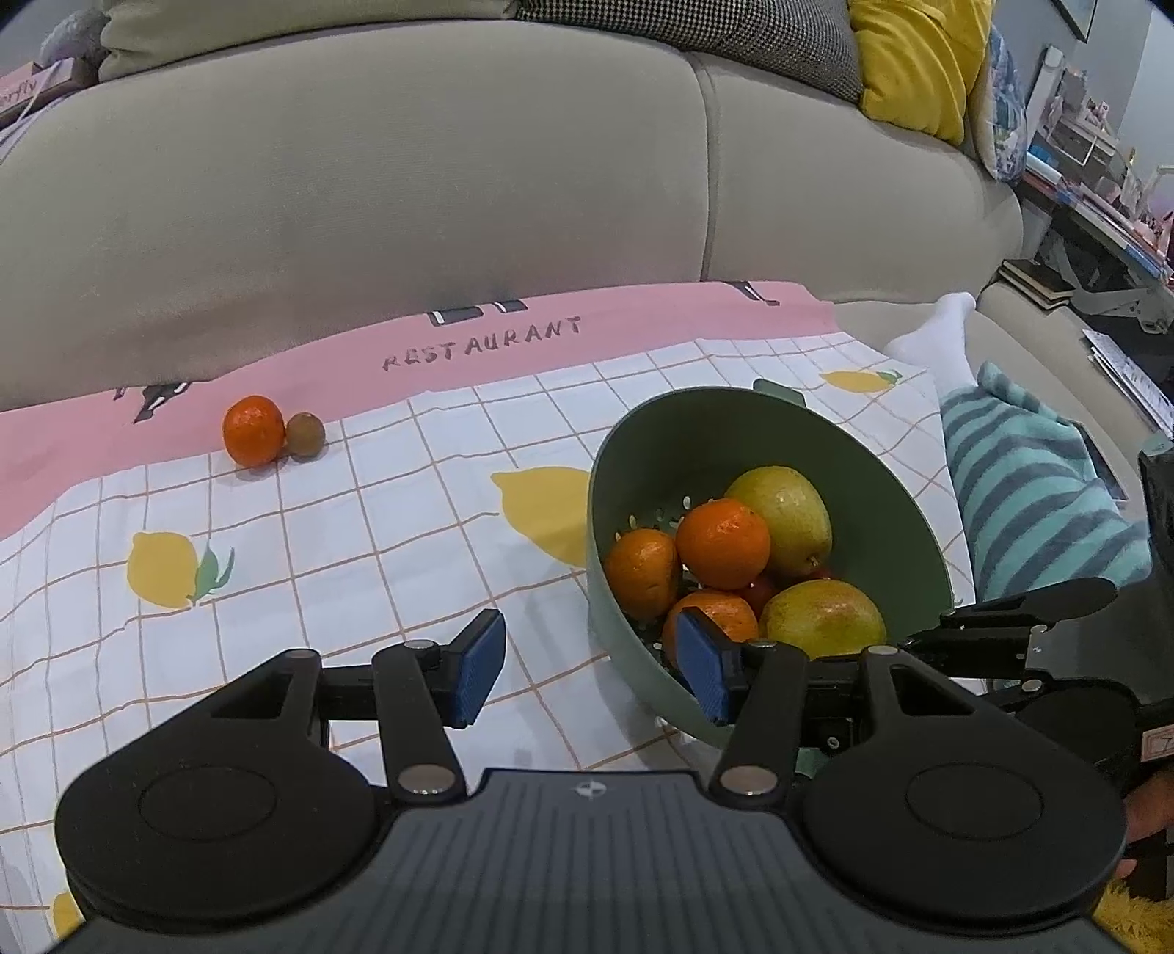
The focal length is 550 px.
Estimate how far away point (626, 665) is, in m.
0.206
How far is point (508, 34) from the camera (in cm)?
37.8
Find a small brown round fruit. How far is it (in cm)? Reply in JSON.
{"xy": [303, 428], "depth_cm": 30.9}
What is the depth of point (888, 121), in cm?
59.1
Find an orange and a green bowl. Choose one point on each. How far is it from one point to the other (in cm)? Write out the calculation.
Orange: pixel (723, 541), depth ≈ 24.9 cm
Green bowl: pixel (682, 445), depth ≈ 30.3 cm
Gap in the image plane ≈ 5.0 cm
Depth gap = 30.3 - 24.9 = 5.4 cm
Total distance = √(gap in the image plane² + depth gap²) = √(5.0² + 5.4²) = 7.4 cm
